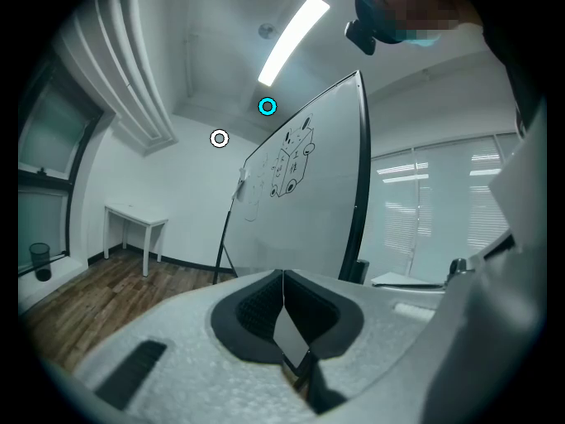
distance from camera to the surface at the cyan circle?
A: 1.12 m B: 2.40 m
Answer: B
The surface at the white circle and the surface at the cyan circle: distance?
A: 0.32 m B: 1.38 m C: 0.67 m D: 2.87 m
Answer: B
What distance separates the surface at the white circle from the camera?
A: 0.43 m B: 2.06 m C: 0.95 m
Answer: B
